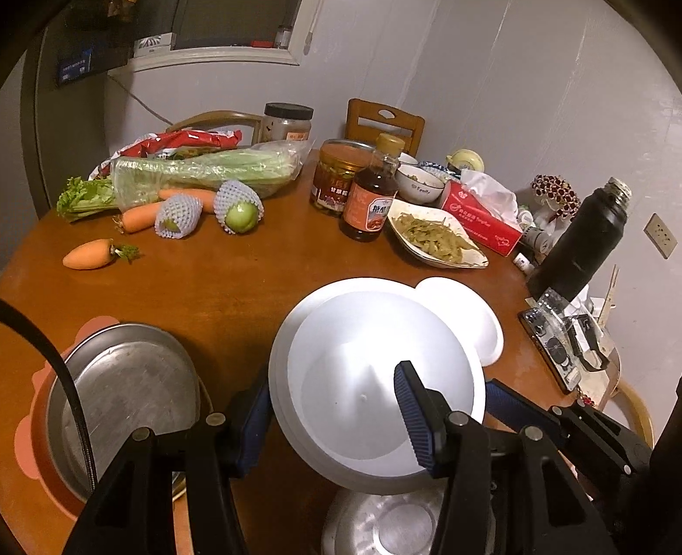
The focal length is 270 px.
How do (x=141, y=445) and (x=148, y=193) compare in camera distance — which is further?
(x=148, y=193)

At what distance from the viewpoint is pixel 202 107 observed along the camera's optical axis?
0.921 metres

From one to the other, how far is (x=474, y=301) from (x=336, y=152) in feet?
0.934

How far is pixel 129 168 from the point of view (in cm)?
25.1

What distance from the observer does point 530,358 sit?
0.972 feet

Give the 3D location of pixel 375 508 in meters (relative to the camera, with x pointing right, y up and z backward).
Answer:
(0.026, -0.166, -0.139)

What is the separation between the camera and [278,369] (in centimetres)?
10.2

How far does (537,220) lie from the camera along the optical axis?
645 mm

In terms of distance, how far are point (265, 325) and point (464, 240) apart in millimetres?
357

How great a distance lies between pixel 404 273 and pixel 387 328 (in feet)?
0.685

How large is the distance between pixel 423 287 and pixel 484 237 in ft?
1.037

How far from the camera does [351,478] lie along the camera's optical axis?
81 mm

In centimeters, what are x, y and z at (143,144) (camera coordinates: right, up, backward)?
(-29.1, 20.5, -27.9)

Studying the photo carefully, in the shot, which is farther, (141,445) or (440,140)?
(440,140)

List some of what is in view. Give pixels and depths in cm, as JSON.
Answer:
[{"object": "counter", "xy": [211, 289], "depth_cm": 25.0}, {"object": "big white bowl", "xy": [377, 385], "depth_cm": 14.8}]

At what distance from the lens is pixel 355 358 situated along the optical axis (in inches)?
6.03

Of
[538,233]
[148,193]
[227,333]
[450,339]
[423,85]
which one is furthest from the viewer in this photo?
[423,85]

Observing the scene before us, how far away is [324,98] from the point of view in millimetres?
1119
